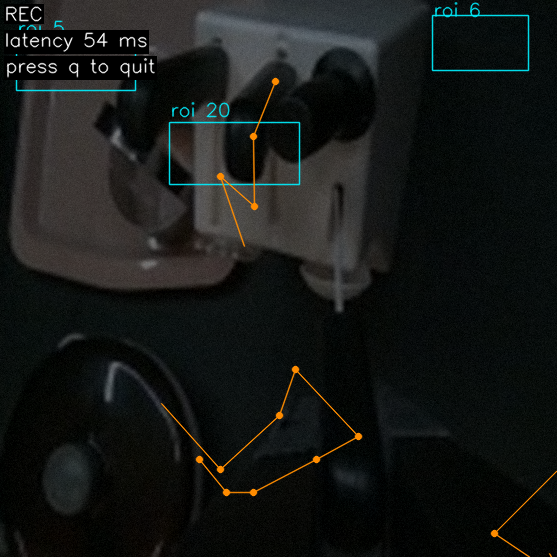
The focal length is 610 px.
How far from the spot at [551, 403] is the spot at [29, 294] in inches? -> Measured in 3D, the distance from the spot at [29, 294] to the spot at [551, 403] is 12.7 inches.
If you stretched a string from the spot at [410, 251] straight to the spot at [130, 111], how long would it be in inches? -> The segment joining the spot at [410, 251] and the spot at [130, 111] has a length of 7.3 inches.
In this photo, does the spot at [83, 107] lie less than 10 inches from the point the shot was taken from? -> no
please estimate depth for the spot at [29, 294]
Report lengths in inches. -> In camera coordinates, the spot at [29, 294] has a depth of 16.0 inches.
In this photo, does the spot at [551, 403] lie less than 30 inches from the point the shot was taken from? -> yes
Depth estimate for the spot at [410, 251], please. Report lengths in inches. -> The range from the camera to the spot at [410, 251] is 13.5 inches.
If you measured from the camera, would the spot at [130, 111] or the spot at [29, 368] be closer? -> Of the spot at [130, 111] and the spot at [29, 368], the shallower in depth is the spot at [130, 111].
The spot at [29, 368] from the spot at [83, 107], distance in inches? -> The Euclidean distance from the spot at [29, 368] to the spot at [83, 107] measures 5.2 inches.
